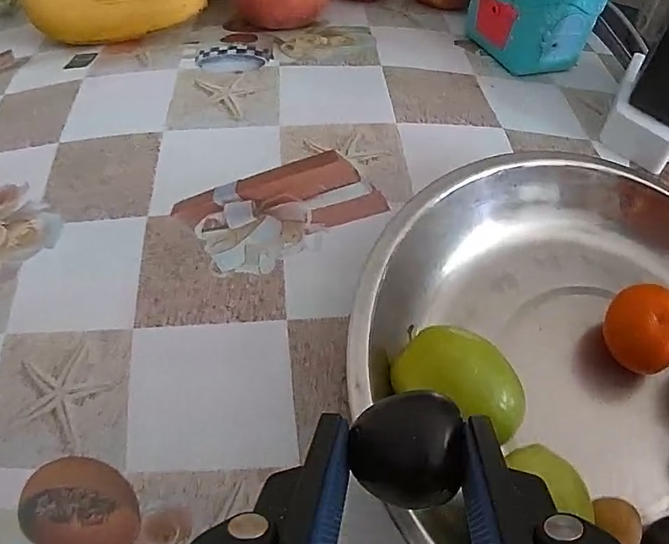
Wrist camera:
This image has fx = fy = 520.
(1) Find the distance between the dark plum @ 409,449 and the camera. A rough figure will do. Reply in plain English.
Solution: The camera is 10cm from the dark plum @ 409,449.
(2) Do you think the checkered counter @ 120,222 or the teal box @ 537,7 is closer to the camera? Reply in plain English.
Solution: Looks like the checkered counter.
(3) Which one's further back, the surface at 13,197 or the surface at 49,379? Reply in plain English.
Solution: It's the surface at 13,197.
(4) How far does the surface at 277,211 lie from the point of view of this shot? A rough figure will do. Reply in plain English.
Solution: It's about 25cm away.
(5) Please tell me the depth of the surface at 90,196 as seen from the camera. A rough figure will do. Reply in plain English.
Solution: Somewhere near 25cm.
(6) Give an estimate of the distance between the teal box @ 537,7 and the dark plum @ 409,449. A rough figure will do. Reply in plain English.
Solution: Around 30cm.
(7) the surface at 121,266 vs the surface at 359,287, which is further away
Reply in plain English.
Solution: The surface at 121,266 lies farther out.
